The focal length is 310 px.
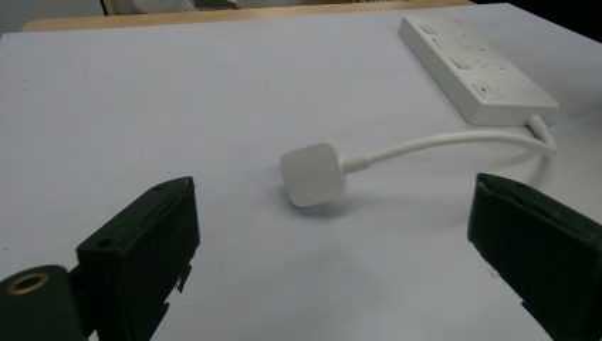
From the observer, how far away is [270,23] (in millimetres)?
412

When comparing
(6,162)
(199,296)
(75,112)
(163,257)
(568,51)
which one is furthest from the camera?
(568,51)

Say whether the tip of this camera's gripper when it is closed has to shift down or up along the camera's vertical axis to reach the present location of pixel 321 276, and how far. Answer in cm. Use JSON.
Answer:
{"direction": "down", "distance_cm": 5.2}

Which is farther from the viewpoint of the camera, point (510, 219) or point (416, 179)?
point (416, 179)

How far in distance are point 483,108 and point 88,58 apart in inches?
15.08

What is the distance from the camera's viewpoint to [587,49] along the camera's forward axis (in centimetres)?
47.2

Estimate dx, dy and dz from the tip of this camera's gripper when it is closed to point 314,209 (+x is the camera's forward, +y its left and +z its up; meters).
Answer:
(0.092, 0.001, -0.018)

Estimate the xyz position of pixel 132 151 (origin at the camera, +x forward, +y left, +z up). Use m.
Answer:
(0.225, 0.124, 0.014)

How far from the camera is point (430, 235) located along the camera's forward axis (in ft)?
0.656

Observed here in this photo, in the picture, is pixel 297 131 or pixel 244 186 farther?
pixel 297 131

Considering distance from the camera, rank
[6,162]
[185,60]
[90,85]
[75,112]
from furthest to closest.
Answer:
1. [185,60]
2. [90,85]
3. [75,112]
4. [6,162]

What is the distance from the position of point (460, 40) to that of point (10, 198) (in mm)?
455

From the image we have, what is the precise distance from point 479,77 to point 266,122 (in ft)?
0.734

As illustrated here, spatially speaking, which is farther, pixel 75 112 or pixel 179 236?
pixel 75 112

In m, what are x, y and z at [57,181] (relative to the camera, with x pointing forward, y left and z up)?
(0.200, 0.159, -0.007)

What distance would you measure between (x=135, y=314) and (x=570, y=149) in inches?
14.18

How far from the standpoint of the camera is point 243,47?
0.356 m

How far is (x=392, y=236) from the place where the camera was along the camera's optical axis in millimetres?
196

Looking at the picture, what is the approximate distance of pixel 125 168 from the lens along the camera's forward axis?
21.3cm

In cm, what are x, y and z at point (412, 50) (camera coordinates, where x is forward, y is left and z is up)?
(39.3, -14.2, 15.4)

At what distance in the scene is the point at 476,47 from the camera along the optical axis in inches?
14.39

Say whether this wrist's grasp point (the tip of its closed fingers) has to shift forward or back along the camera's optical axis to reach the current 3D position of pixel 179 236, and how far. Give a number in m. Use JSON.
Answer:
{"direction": "back", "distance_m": 0.035}

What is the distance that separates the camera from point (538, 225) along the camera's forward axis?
0.069 meters

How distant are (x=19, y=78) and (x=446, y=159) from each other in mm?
376

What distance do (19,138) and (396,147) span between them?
0.881 feet

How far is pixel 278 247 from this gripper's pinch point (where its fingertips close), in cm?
8.2

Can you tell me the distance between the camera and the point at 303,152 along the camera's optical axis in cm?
19.6
